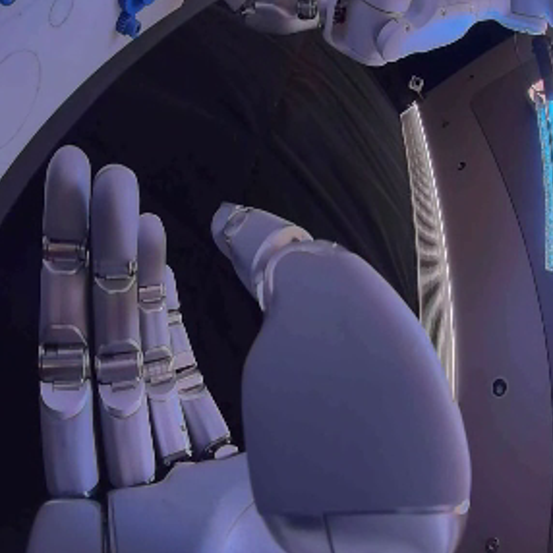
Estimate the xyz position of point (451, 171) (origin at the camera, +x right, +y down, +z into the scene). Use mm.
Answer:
(1447, -706, 1858)

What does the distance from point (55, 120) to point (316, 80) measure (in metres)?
1.608

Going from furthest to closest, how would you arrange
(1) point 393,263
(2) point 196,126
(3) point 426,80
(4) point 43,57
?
(3) point 426,80
(1) point 393,263
(2) point 196,126
(4) point 43,57

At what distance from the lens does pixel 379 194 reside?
1.714 meters

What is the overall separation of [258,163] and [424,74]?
8.803 feet

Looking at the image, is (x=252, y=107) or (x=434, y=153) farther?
(x=434, y=153)

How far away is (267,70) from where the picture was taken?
1.151 metres

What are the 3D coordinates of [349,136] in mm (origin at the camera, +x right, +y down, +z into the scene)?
(479, -725, 1593)

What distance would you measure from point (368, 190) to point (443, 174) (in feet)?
3.036

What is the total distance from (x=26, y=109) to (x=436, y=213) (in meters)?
2.269

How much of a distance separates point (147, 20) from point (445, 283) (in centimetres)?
184.8

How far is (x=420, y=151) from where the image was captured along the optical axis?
2.272m

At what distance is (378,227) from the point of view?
1574mm

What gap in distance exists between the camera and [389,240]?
65.13 inches

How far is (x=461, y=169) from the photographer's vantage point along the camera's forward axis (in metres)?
1.771

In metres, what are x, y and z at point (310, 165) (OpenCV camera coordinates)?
(0.166, -0.424, 1.213)

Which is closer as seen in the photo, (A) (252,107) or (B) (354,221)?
(A) (252,107)

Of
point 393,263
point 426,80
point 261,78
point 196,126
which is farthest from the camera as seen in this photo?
point 426,80

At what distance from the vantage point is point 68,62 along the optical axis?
0.154 meters

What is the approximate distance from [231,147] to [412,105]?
2.826 m

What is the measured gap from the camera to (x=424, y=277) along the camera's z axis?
167.7cm

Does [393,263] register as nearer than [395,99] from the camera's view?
Yes

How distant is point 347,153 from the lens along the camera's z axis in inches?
59.47
